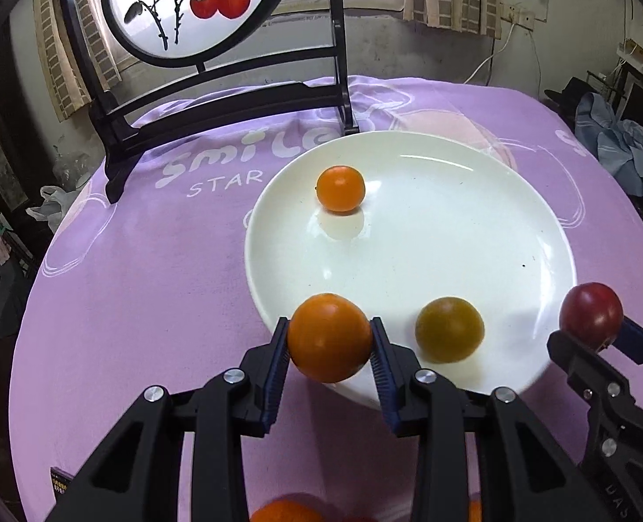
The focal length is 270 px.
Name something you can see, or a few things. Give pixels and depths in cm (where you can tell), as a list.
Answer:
- white plate [420, 176]: 23.5 cm
- yellow-green fruit [449, 328]: 12.7 cm
- purple tablecloth [135, 277]: 20.7 cm
- small orange [340, 188]: 20.1 cm
- round painted screen [192, 10]
- orange fruit [328, 337]: 9.5 cm

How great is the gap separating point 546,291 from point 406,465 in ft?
0.51

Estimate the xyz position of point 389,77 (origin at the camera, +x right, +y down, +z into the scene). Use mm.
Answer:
(241, -661, 788)

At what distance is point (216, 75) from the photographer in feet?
0.83

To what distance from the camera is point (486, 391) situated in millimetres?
115

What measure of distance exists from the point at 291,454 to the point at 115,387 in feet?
0.49

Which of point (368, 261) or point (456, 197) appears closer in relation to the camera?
point (368, 261)

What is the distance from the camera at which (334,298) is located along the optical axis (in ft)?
0.35

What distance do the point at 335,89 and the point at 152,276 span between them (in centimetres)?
28.9

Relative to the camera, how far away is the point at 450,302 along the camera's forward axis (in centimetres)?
13.1

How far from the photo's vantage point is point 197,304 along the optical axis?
0.19m

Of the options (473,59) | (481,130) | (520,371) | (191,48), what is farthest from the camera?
(473,59)

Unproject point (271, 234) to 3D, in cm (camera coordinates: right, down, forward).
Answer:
(-3.7, -1.9, 19.3)

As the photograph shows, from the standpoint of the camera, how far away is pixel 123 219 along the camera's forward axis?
25.8cm

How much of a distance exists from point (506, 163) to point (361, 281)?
0.754ft

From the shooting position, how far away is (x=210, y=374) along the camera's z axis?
15.9cm

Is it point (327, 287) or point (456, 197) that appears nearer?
point (327, 287)

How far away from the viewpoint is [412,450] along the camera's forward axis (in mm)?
122
